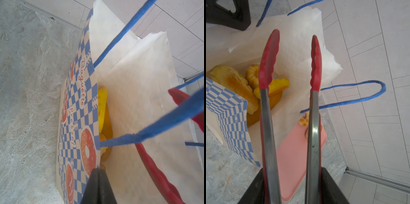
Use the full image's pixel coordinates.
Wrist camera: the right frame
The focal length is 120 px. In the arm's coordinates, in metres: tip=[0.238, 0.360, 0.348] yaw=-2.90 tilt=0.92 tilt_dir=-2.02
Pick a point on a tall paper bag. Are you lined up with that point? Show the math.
Tall paper bag: pixel (212, 96)
Going straight down, the gripper lands at: (290, 175)
Gap right in the picture ≈ -0.047 m
Gap up in the picture ≈ 0.078 m
Picture right, in the arm's axes = (cos(yaw), sin(yaw)) = (cos(-2.90), sin(-2.90)) = (-0.971, -0.239)
Picture up, in the arm's axes = (-sin(yaw), cos(yaw)) = (0.239, -0.971)
Move = gap right * picture right + gap up * picture up = -0.047 * (-0.971, -0.239) + 0.078 * (0.239, -0.971) = (0.064, -0.065) m
New position = tip + move = (0.238, 0.360) + (0.064, -0.065) = (0.302, 0.295) m
Length of the move = sqrt(0.064^2 + (-0.065)^2) = 0.091 m
Lined up (within 0.02 m)? 0.091 >= 0.02, so no
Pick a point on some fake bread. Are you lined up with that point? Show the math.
Fake bread: pixel (234, 83)
Going straight down, the gripper lands at: (290, 175)
Gap right in the picture ≈ 0.001 m
Gap up in the picture ≈ 0.139 m
Picture right, in the arm's axes = (cos(yaw), sin(yaw)) = (cos(-2.90), sin(-2.90)) = (-0.971, -0.239)
Picture up, in the arm's axes = (-sin(yaw), cos(yaw)) = (0.239, -0.971)
Move = gap right * picture right + gap up * picture up = 0.001 * (-0.971, -0.239) + 0.139 * (0.239, -0.971) = (0.032, -0.135) m
New position = tip + move = (0.238, 0.360) + (0.032, -0.135) = (0.270, 0.225) m
Length of the move = sqrt(0.032^2 + (-0.135)^2) = 0.139 m
Lined up (within 0.02 m)? 0.139 >= 0.02, so no
